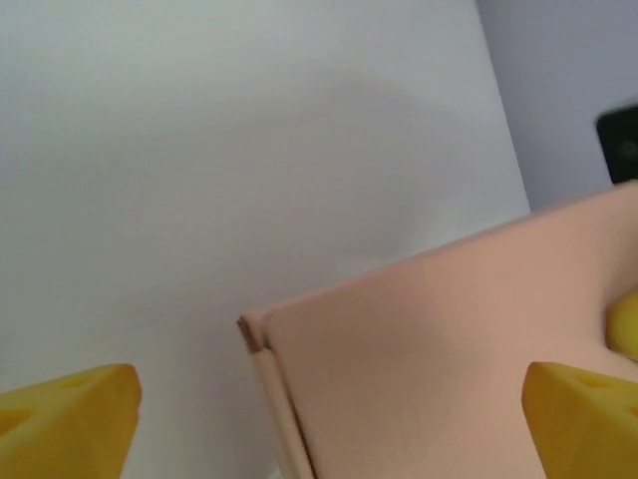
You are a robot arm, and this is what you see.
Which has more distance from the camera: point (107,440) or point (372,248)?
Point (372,248).

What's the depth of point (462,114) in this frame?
~47.2 centimetres.

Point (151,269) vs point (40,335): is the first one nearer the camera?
No.

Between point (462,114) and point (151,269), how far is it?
~43.9 centimetres.

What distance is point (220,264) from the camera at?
~16.4 centimetres.

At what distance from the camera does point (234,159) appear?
~18.1 centimetres.

